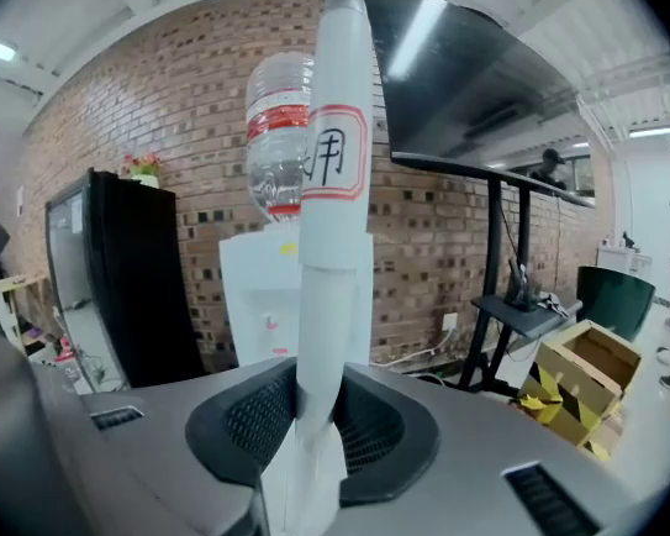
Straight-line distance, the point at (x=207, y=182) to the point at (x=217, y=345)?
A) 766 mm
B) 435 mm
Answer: A)
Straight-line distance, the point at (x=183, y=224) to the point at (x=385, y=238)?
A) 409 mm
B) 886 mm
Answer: B)
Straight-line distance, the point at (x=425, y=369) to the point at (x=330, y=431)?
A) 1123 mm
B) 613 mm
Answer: A)
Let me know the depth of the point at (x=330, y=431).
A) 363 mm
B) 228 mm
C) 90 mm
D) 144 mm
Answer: C)
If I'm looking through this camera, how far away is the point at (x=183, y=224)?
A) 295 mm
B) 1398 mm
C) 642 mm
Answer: C)
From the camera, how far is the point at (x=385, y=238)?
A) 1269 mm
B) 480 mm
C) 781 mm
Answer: C)
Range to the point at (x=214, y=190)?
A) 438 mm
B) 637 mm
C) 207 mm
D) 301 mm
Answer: B)
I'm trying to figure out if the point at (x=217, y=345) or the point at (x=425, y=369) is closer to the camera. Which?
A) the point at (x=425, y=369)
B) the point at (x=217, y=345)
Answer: B)
